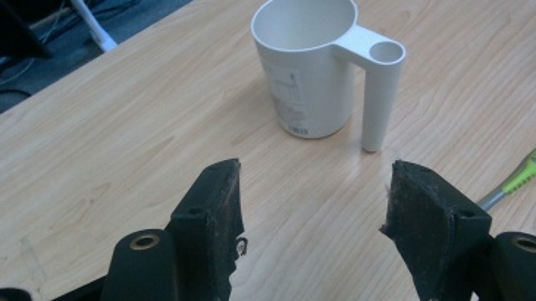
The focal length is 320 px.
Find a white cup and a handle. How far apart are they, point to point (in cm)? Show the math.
White cup: at (310, 77), depth ≈ 22.0 cm
Handle: at (364, 47), depth ≈ 19.5 cm
Difference across the image ≈ 3.3 cm
Depth difference = 22.0 − 19.5 = 2.5 cm
Distance = √(difference across the image² + depth difference²) = √(3.3² + 2.5²) = 4.1 cm
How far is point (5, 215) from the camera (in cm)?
28.9
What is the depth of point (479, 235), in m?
0.07
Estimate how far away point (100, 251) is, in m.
0.26
